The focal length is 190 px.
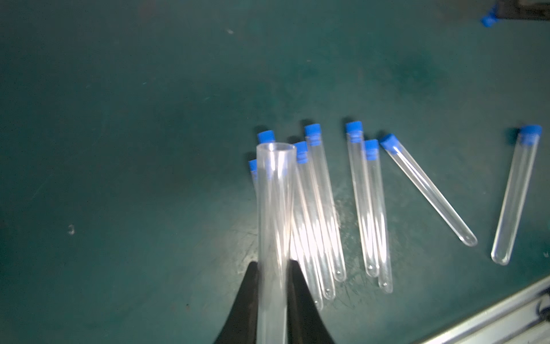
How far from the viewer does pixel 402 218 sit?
8.50 inches

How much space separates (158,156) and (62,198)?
9.1 cm

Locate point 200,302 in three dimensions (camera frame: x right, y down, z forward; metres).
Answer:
(-0.072, 0.126, 0.191)

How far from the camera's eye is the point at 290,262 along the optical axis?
0.083 meters

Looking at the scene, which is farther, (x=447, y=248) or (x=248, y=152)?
(x=447, y=248)

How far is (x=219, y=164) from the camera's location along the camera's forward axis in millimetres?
192

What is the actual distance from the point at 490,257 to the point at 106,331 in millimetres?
425

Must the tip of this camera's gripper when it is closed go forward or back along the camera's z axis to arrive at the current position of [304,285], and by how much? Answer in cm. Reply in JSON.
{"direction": "back", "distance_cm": 2.5}

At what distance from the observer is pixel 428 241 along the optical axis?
0.723ft

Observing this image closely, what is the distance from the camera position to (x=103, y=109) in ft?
0.586

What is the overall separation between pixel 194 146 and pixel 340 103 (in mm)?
156

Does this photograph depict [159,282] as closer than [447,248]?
Yes

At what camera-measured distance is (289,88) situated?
7.83 inches

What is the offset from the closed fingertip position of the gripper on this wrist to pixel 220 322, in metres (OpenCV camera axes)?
(-0.053, 0.096, 0.099)

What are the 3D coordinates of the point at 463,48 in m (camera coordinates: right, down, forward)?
(0.222, -0.130, 0.222)

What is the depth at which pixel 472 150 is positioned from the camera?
0.226 metres

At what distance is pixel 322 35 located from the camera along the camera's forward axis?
20.2cm

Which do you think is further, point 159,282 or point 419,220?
point 419,220

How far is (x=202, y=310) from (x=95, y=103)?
212 mm

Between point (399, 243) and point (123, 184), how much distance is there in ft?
0.960

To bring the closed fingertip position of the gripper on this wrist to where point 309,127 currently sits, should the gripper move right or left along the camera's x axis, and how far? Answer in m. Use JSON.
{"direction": "right", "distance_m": 0.038}

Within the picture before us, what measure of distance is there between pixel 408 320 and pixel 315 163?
0.201 metres

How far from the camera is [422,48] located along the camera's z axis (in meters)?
0.216

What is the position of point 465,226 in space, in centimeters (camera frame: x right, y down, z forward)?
(22.6, 6.5, 22.5)

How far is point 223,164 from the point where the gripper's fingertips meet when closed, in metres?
0.121
